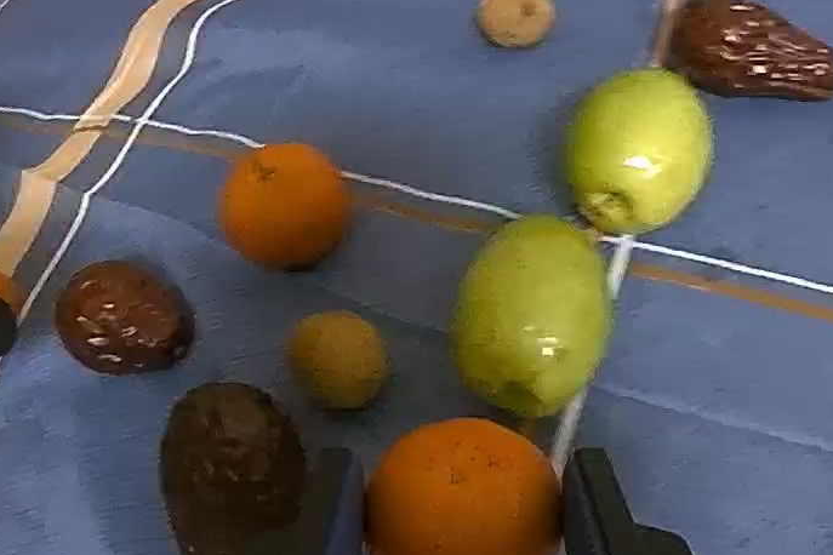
Measured across, the apple at (637, 138) comes to 1.5 inches.
From the viewpoint of this photo, the apple at (637, 138) is 7.2 inches away.
